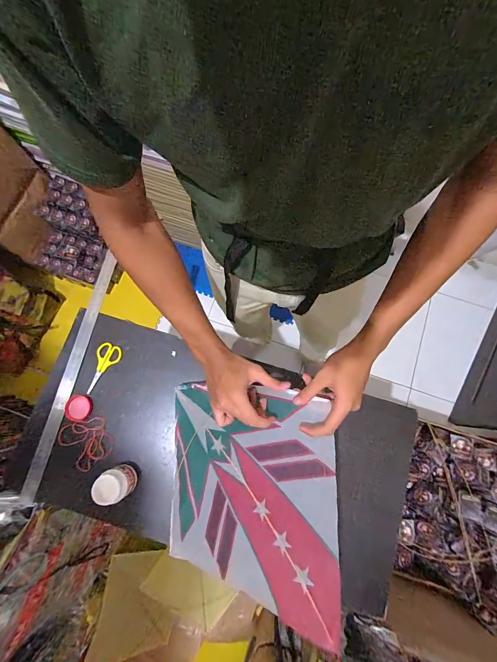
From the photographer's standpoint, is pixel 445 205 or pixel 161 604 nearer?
pixel 445 205

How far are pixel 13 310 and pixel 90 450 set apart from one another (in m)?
0.861

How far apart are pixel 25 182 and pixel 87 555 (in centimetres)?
133.3

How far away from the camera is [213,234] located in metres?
0.454

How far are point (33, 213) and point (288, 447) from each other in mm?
1370

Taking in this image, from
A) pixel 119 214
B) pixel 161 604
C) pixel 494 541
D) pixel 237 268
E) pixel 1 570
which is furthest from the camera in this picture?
pixel 161 604

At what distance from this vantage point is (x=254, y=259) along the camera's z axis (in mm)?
462

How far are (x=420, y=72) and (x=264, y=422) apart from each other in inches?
16.26

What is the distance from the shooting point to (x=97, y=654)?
37.63 inches

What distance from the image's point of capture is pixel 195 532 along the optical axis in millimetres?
561

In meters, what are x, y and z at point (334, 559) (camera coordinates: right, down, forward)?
(0.121, 0.320, 0.420)

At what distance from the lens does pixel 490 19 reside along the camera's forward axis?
0.592 feet

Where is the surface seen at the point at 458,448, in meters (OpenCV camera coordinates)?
(0.614, 0.342, 0.877)

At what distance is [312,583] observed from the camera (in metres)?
0.432

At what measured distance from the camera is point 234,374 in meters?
0.473

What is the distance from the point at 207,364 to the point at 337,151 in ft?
1.130

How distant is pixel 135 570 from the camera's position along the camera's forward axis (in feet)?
3.577

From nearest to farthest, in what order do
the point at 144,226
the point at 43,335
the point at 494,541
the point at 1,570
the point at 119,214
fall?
the point at 119,214
the point at 144,226
the point at 1,570
the point at 494,541
the point at 43,335

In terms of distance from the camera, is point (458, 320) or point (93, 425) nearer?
point (93, 425)

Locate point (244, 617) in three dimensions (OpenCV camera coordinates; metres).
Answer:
(-0.015, 1.129, 1.183)

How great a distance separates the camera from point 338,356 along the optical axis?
437mm

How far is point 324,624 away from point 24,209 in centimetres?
156.9
